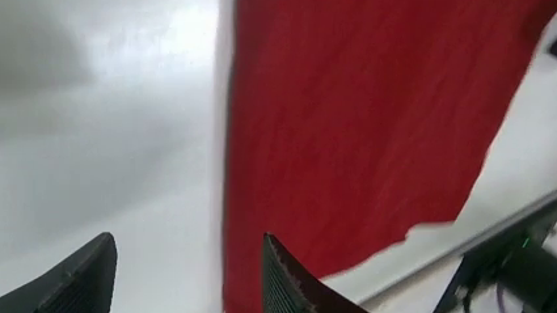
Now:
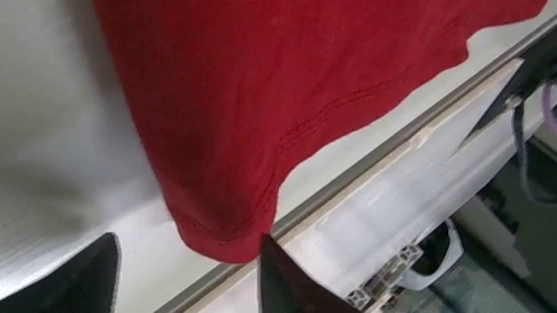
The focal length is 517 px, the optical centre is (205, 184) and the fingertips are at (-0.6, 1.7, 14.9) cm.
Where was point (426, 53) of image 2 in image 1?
[379, 233]
